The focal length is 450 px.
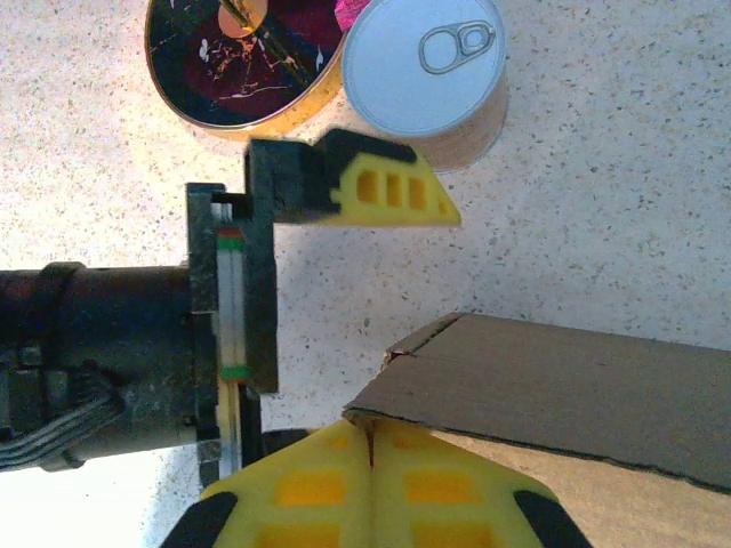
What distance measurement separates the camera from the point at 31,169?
0.36 metres

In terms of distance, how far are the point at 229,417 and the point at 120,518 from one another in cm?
27.1

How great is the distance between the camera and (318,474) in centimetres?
7.0

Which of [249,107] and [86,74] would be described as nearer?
[249,107]

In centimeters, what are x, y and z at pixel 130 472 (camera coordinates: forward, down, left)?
(31.2, 13.7, 16.7)

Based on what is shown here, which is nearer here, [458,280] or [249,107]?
[458,280]

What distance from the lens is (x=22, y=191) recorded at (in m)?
0.36

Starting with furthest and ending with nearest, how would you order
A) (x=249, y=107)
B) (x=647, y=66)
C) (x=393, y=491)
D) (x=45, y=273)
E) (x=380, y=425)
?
(x=249, y=107)
(x=647, y=66)
(x=45, y=273)
(x=380, y=425)
(x=393, y=491)

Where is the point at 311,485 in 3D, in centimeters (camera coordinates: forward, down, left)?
(6.7, 3.1, 0.8)

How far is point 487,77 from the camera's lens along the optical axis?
0.627 ft

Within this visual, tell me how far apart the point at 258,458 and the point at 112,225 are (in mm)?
273

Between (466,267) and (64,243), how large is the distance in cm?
30.6

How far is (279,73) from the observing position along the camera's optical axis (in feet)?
0.88

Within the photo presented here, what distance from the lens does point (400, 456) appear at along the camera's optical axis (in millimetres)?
74

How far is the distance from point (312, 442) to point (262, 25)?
0.902ft

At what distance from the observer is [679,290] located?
21.7cm

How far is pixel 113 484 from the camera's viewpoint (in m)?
0.32

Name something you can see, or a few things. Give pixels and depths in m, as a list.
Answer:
- silver-lidded tin can (425, 69): 0.199 m
- round dark purple tin (246, 51): 0.277 m
